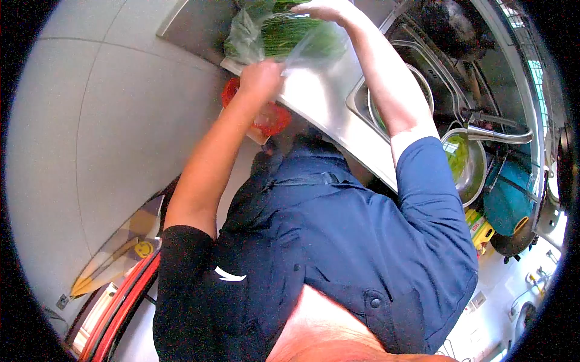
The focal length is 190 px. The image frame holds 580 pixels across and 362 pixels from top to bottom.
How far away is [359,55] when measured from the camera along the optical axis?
25.4 cm

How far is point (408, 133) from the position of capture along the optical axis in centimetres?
24.6

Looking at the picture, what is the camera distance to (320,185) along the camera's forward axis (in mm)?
303

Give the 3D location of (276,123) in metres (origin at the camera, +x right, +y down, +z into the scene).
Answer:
(-0.043, -0.169, 0.666)

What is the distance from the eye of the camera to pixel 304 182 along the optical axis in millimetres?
312

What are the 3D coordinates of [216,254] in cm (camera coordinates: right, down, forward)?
(-9.6, 11.2, 21.4)

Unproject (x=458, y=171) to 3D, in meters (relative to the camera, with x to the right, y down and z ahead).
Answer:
(0.749, 0.008, 0.558)

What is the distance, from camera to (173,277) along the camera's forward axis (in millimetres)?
209

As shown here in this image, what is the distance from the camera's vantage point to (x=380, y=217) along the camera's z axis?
8.39 inches

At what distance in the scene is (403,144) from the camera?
0.838ft

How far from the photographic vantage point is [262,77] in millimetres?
333

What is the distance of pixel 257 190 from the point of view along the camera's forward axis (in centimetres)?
31.6
